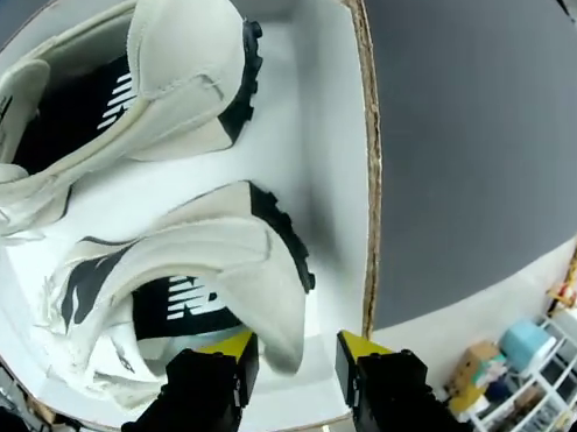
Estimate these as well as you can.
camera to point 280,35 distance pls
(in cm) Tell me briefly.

Point 280,35 has a depth from the camera of 14.3 centimetres.

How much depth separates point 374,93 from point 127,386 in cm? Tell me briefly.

Point 127,386 is farther from the camera than point 374,93 by 3.1 centimetres.

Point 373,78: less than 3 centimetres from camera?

no

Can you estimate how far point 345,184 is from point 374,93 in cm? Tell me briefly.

In the real scene, point 374,93 and point 345,184 are separated by 4.3 centimetres, point to point.

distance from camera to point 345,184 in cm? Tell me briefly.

The range from the camera to point 345,184 is 10.5 centimetres.

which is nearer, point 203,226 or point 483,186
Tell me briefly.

In the depth comparison of point 203,226 and point 483,186, the closer one is point 203,226.

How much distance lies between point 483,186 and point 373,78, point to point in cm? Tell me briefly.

The real-world distance between point 483,186 and point 373,78 is approximately 22.7 centimetres.

